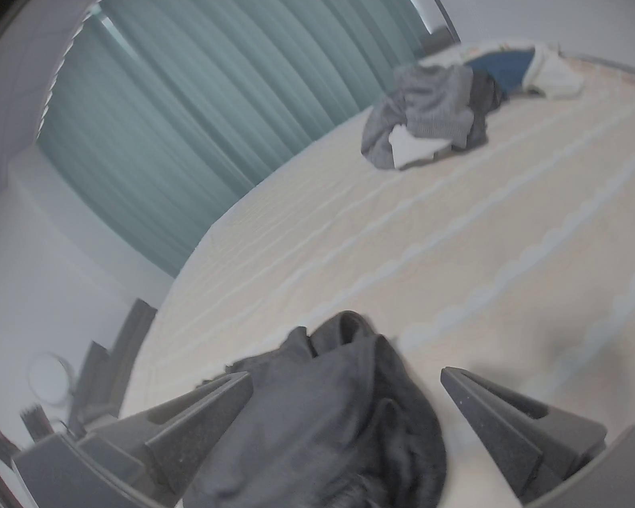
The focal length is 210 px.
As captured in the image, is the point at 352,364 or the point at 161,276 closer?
the point at 352,364

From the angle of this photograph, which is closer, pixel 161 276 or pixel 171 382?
pixel 171 382

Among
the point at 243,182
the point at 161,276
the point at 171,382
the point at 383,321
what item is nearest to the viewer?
the point at 383,321

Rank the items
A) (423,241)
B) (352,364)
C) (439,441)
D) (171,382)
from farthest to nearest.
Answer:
(171,382), (423,241), (352,364), (439,441)

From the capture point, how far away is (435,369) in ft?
0.370

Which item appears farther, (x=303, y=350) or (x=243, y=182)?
(x=243, y=182)

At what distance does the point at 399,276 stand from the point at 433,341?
0.232 feet

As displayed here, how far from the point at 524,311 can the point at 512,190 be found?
0.445 feet

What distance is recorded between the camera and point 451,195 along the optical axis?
206 millimetres

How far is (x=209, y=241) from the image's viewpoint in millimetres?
1059

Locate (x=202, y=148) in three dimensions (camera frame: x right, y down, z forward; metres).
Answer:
(-0.891, -0.812, 1.418)

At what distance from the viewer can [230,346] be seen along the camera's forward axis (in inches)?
11.35

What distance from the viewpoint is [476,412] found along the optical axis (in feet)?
0.163

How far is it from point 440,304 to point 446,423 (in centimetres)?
8.6

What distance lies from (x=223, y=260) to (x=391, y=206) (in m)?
0.530

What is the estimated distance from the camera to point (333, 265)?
25.7 centimetres

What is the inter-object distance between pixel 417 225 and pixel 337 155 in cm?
46.7

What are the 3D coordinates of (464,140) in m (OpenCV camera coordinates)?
(0.195, -0.160, 0.224)

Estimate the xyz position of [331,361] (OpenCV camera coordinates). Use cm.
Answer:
(0.9, 7.8, 14.1)

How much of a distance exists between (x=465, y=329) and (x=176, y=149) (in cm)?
198.3

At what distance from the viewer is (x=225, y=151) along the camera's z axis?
4.734 feet

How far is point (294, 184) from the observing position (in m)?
0.663

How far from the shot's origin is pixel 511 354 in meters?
0.085
